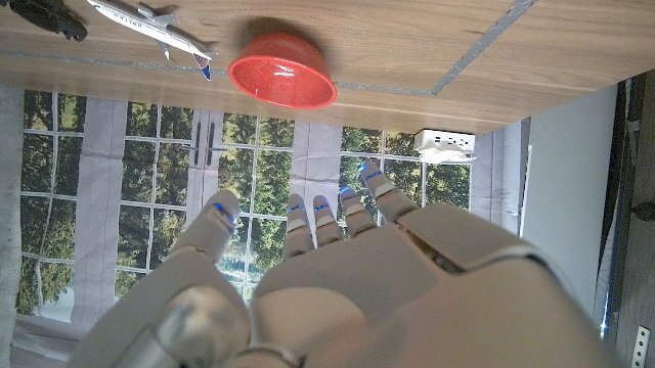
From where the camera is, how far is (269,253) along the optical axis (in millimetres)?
700

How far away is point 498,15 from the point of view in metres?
0.237

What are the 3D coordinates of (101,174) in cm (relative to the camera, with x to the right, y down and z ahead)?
(-72.8, -4.5, 75.4)

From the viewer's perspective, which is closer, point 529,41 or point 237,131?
point 529,41

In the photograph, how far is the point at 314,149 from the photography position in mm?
701

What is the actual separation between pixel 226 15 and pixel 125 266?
81.6 centimetres

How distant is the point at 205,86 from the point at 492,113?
633 mm

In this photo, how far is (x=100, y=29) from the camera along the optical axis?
0.364 meters

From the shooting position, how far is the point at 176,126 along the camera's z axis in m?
0.736

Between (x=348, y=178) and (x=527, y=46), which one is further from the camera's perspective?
(x=348, y=178)

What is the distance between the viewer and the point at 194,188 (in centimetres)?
72.8

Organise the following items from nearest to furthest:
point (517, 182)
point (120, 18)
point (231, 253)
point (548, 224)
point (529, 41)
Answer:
1. point (529, 41)
2. point (120, 18)
3. point (517, 182)
4. point (231, 253)
5. point (548, 224)

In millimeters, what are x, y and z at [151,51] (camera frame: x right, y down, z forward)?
(-307, -227, 411)

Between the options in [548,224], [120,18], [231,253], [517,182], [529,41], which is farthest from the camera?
[548,224]

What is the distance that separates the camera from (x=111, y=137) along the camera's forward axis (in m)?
0.753

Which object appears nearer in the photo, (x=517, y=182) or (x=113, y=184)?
(x=517, y=182)

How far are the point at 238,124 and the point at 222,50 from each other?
0.359 metres

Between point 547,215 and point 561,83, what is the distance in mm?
1360

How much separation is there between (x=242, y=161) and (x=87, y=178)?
1.742 ft

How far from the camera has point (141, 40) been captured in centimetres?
37.8

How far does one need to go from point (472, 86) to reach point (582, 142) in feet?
4.927

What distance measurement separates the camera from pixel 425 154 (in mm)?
630

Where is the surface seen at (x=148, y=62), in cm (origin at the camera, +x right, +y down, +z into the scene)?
(-34.4, -23.0, 45.4)
